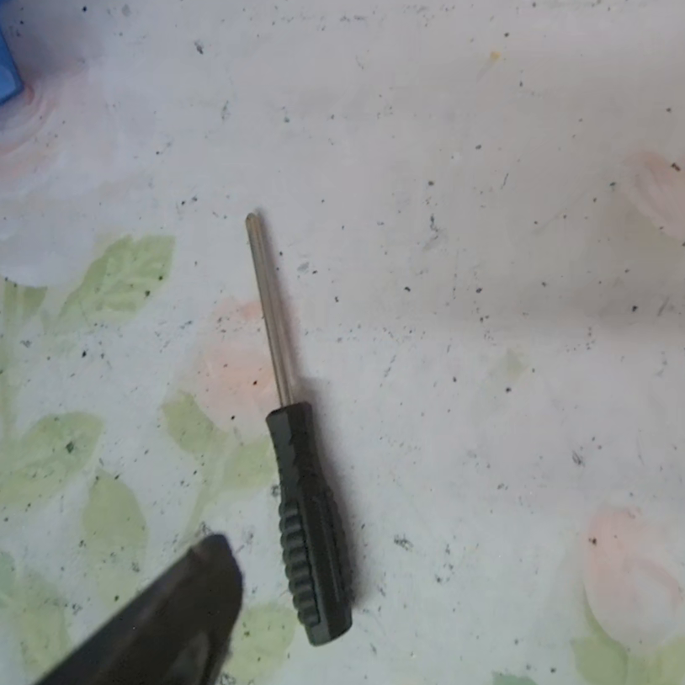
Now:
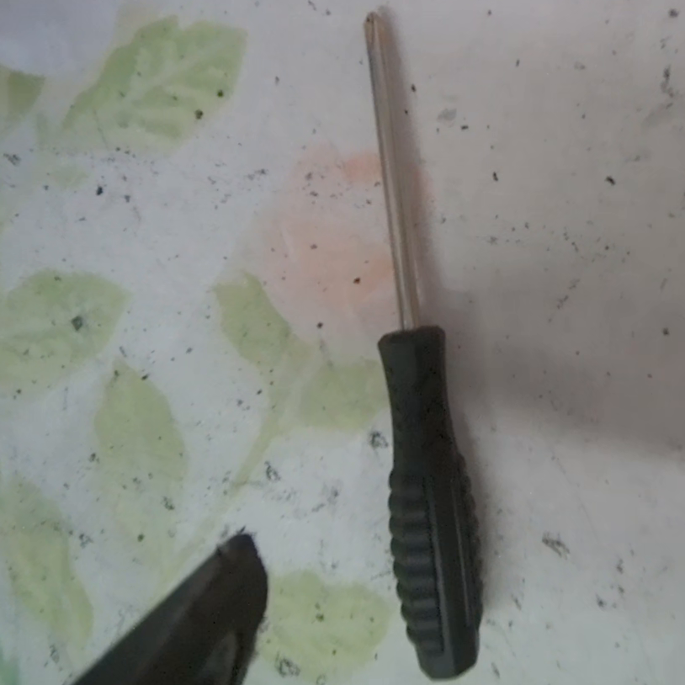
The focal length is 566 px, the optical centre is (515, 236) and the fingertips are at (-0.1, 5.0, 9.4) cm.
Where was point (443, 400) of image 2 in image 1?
[312, 451]
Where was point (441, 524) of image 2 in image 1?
[312, 531]
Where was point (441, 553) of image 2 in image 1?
[313, 550]
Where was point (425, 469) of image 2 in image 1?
[299, 496]
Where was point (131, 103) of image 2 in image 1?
[103, 294]
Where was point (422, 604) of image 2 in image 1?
[302, 589]
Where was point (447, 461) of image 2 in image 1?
[316, 489]
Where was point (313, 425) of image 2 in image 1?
[233, 488]
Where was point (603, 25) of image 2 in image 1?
[391, 197]
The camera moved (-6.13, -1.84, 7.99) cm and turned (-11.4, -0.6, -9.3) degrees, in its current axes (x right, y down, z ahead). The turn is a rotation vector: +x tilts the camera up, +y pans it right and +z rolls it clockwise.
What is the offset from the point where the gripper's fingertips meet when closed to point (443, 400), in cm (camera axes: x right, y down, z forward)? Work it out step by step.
Match in image 1: (312, 451)
Lens distortion: small
Without the rotation = (312, 451) rotated by (11.4, 0.6, 9.3) degrees = (306, 297)
Parallax in x = 306 - 443 = -137 px
Pixels from centre = 306 - 515 = -209 px
Depth = (focal length * move right - pixels from centre * move ahead) / parallax = (566 * (-6.13) - (-209) * 7.99) / (-137) = (-3469.58 - (-1669.91)) / (-137) = -1799.67 / (-137) = 13.1 cm
Right of the camera: about -1.7 cm
Down from the camera: about 3.5 cm
Offset = (right, down, depth) - fingertips = (-1.7, 3.5, 13.1) - (-0.1, 5.0, 9.4) = (-1.6, -1.5, 3.7) cm
Would closing now pinch that exact spot? no
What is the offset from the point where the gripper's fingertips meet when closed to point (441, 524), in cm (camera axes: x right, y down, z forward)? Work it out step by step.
Match in image 1: (312, 531)
Lens distortion: small
Without the rotation = (312, 531) rotated by (11.4, 0.6, 9.3) degrees = (300, 367)
Parallax in y = 367 - 524 = -157 px
Pixels from centre = 367 - 236 = 131 px
Depth = (focal length * move down - pixels from centre * move ahead) / parallax = (566 * (-1.84) - 131 * 7.99) / (-157) = (-1041.44 - 1046.69) / (-157) = -2088.13 / (-157) = 13.3 cm
Right of the camera: about -1.7 cm
Down from the camera: about 6.3 cm
Offset = (right, down, depth) - fingertips = (-1.7, 6.3, 13.3) - (-0.1, 5.0, 9.4) = (-1.6, 1.3, 3.9) cm
Would closing now pinch that exact spot? no
